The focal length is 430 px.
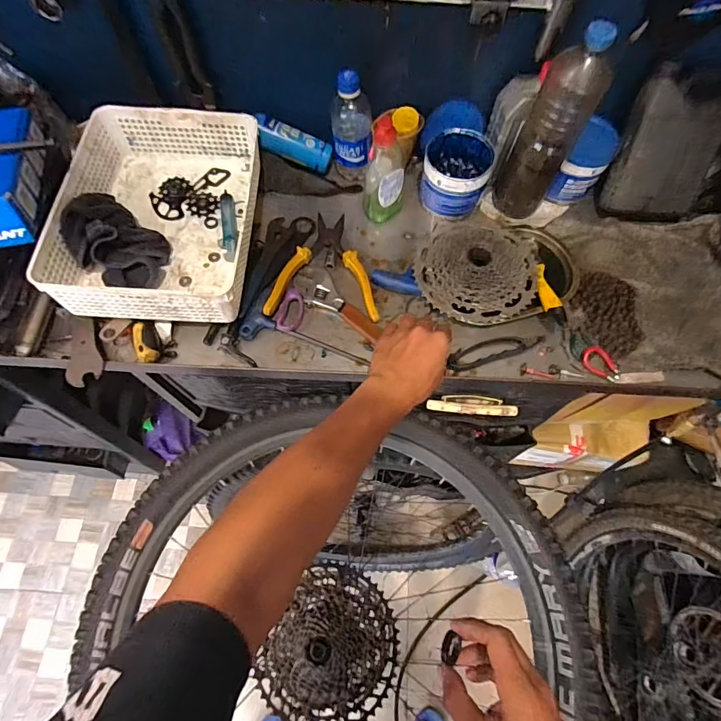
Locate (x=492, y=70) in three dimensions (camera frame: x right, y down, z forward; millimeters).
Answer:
(191, -422, 628)

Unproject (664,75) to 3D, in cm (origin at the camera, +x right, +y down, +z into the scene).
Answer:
(41.4, -38.8, 58.9)

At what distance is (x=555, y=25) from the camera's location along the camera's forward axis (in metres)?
0.542

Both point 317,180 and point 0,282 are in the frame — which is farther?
point 317,180

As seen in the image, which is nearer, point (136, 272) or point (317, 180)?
point (136, 272)

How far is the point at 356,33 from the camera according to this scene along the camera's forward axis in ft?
1.842

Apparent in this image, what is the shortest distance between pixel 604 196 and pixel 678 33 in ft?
0.672

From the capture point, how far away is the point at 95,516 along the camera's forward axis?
131.8cm

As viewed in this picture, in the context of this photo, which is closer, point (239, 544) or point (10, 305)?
point (239, 544)

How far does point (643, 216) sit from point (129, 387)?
1172 mm

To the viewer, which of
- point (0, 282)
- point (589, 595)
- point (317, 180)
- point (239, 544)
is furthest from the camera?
point (589, 595)

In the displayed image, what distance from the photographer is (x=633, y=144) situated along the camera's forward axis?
0.627 metres

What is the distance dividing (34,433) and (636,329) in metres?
1.302

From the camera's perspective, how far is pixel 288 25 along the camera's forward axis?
1.848 feet

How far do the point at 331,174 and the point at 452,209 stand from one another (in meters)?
0.220

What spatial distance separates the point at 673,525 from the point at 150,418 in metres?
1.296

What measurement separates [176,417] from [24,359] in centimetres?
61.9

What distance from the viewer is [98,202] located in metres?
0.596

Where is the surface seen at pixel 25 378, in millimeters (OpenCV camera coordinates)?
(-625, 34, 806)

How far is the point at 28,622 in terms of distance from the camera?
3.864 feet

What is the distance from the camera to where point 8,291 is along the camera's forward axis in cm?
60.1

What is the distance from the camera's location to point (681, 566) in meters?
1.132

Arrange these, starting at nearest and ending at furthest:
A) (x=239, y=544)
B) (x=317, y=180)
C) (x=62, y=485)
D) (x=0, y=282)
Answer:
1. (x=239, y=544)
2. (x=0, y=282)
3. (x=317, y=180)
4. (x=62, y=485)
